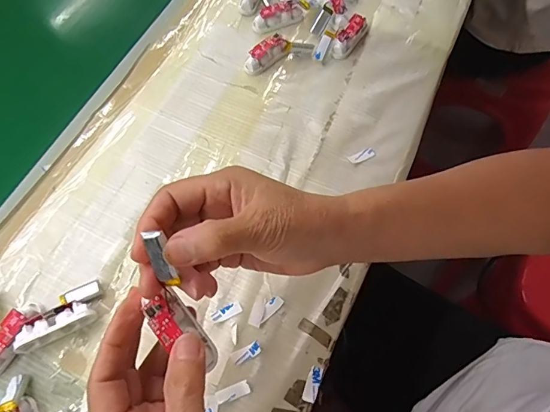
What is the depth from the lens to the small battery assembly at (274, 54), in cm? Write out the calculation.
Edge pixels: (245, 71), (313, 44)
Physical span across the line of sight ≈ 8.3 cm
Span in the image = sqrt((313 - 245)^2 + (71 - 44)^2) = 73 px
Focal length ≈ 410 px
Distance = focal length * physical span / span in the image = 410 * 8.3 / 73 = 46.6 cm
